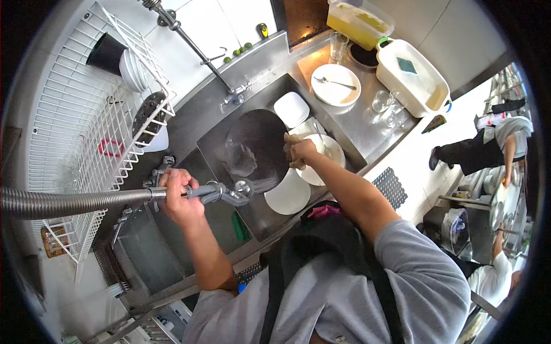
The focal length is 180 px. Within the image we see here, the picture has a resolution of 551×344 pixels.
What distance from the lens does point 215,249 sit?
0.358 meters

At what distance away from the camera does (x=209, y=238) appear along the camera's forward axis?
347 millimetres

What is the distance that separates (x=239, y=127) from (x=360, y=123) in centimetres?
59.9

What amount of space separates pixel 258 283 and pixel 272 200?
57.9 cm

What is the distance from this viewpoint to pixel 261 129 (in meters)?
0.790

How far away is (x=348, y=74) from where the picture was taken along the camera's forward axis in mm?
670

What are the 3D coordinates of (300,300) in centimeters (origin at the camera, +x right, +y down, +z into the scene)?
(4.7, 18.7, 21.7)

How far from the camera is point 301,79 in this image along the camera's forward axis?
0.730m

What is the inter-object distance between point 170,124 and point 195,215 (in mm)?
597

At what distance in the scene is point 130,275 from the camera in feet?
2.672

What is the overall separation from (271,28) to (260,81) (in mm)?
274

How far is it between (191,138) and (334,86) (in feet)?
2.344

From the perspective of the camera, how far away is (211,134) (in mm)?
798

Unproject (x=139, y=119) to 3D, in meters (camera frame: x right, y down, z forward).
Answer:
(-0.269, -0.120, 0.281)

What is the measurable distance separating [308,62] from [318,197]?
0.667m

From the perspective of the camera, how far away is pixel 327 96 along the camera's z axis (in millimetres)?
675

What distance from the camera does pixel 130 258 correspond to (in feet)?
2.795

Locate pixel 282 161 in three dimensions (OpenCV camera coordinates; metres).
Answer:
(0.059, -0.066, 0.784)
